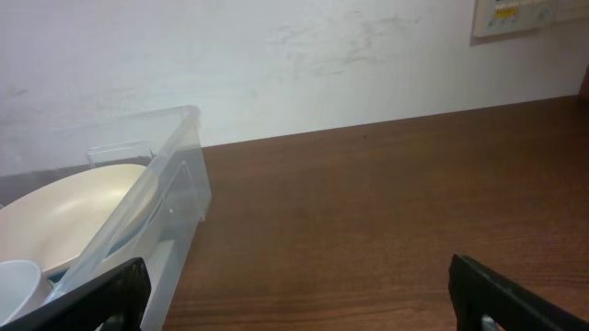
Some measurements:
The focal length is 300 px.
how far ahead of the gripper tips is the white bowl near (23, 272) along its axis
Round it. I'd say 3 inches.
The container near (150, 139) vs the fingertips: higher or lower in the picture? The container near (150, 139) is higher in the picture.
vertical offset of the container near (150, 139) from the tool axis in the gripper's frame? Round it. For the arm to point straight at the container near (150, 139), its up/down shift in gripper coordinates is 3 inches down.
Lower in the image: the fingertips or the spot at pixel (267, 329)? The spot at pixel (267, 329) is lower in the image.
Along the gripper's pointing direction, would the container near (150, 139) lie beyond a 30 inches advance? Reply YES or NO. NO
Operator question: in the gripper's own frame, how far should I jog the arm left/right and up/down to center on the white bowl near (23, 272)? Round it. In the gripper's frame, pointing the fingers straight at the white bowl near (23, 272) calls for a shift of 7 inches to the left and 3 inches down.
